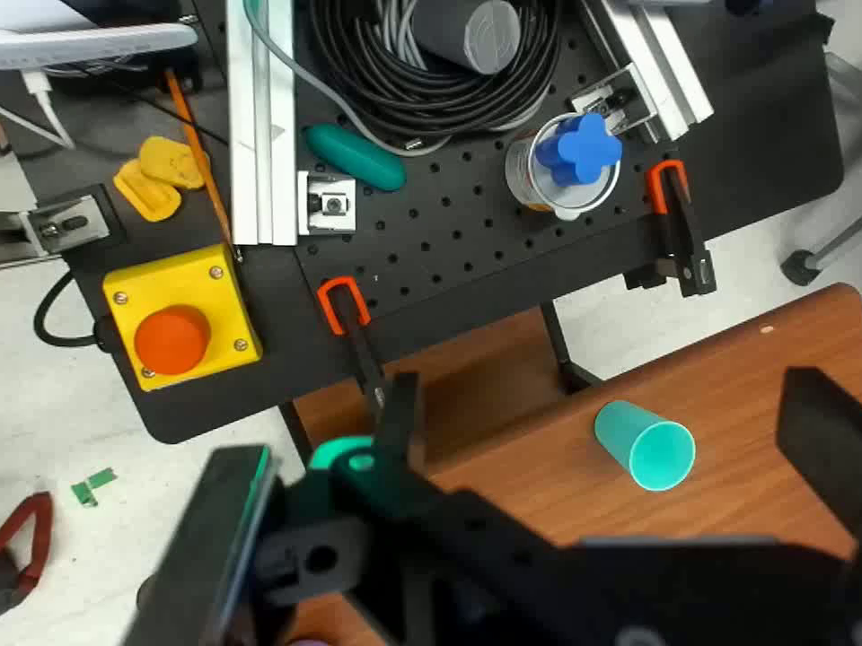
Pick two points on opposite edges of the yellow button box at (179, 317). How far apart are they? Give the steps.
Actual size ~ 8.0 cm
Opposite edges: (120, 334), (241, 300)
Size in the image = sqrt((241 - 120)**2 + (334 - 300)**2) = 126 px
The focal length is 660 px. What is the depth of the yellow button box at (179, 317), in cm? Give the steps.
Depth = focal length * actual size / size in the image = 660 * 8.0 / 126 = 41.9 cm
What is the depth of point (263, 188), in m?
0.450
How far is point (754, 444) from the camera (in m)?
0.556
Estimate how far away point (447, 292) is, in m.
0.516
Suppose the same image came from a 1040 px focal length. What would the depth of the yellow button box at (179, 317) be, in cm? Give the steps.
Depth = focal length * actual size / size in the image = 1040 * 8.0 / 126 = 66.0 cm
